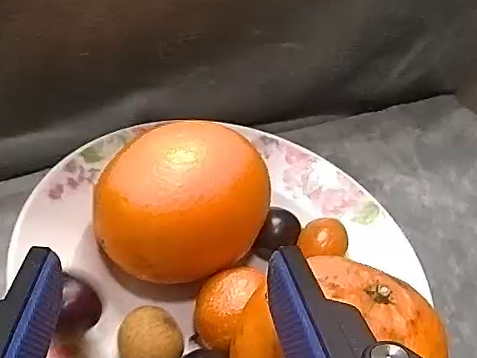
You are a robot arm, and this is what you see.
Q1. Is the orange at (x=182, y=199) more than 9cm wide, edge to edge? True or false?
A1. False

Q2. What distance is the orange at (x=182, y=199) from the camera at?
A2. Estimated at 18.1cm.

